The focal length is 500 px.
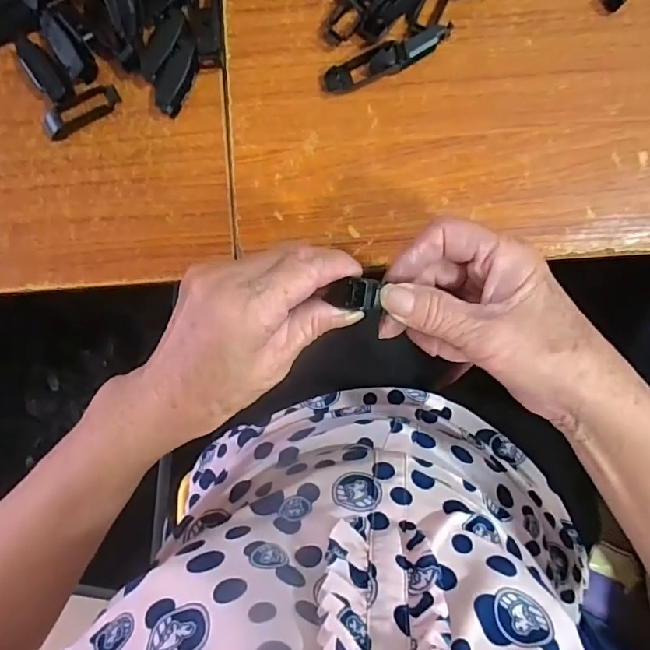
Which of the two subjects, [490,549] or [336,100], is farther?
[336,100]

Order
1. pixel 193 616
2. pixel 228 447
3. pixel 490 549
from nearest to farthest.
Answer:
pixel 193 616 → pixel 490 549 → pixel 228 447

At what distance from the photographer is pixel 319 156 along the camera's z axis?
34.5cm

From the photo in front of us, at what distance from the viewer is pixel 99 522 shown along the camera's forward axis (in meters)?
0.28

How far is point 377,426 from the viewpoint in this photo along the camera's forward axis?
38.1cm

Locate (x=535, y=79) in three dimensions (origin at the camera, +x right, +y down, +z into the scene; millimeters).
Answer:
(141, -164, 336)

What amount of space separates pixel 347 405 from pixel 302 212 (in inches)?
6.72

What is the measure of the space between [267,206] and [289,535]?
21.2 cm

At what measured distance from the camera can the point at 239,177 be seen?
1.141 ft

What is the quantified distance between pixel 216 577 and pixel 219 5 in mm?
355

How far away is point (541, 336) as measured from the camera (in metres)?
0.23

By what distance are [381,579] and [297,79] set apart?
31.3 cm

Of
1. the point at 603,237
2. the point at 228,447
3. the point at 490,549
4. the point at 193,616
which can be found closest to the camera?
the point at 193,616

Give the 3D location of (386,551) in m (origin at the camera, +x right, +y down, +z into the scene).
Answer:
(0.033, 0.120, 0.265)

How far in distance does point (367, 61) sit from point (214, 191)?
134 millimetres

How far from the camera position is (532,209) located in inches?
13.40

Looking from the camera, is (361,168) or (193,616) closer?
(193,616)

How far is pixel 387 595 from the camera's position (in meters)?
0.24

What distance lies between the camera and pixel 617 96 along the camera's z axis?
33.2cm

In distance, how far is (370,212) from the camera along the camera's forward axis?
0.34 m

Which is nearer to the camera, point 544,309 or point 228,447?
point 544,309

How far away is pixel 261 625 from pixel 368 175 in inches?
10.66

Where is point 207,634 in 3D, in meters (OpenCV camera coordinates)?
(-0.051, 0.135, 0.218)
